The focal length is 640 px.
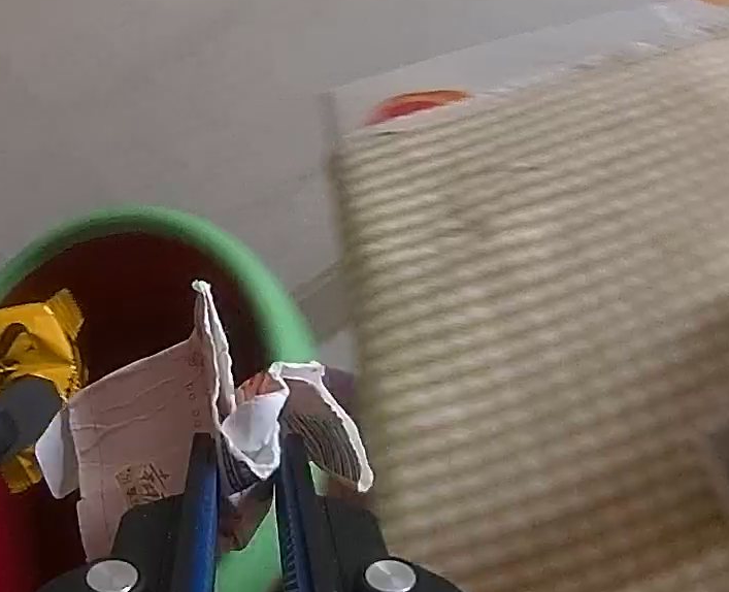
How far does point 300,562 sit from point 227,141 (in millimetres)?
515

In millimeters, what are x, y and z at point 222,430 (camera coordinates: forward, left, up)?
(109, 25, -24)

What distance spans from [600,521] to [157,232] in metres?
0.239

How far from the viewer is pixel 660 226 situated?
268 mm

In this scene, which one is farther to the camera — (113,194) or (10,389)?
(113,194)

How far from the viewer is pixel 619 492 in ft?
0.705

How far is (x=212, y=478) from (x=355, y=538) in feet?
0.088

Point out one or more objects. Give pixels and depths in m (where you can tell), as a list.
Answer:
- checked cloth [600,276]: 0.263 m
- crumpled pink-and-white paper carton [157,421]
- yellow wrapper [18,349]

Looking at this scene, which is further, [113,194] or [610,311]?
[113,194]

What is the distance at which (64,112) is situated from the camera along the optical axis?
0.447 meters

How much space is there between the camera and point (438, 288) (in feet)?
0.912

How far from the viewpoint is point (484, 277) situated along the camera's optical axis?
0.276m

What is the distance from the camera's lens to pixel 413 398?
0.835 ft

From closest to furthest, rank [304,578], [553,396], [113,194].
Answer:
[304,578], [553,396], [113,194]

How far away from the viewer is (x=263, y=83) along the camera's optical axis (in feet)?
1.746

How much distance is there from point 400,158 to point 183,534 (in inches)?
10.42

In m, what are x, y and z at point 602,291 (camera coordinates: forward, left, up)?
(0.259, -0.103, 0.002)

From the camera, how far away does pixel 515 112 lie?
324 mm
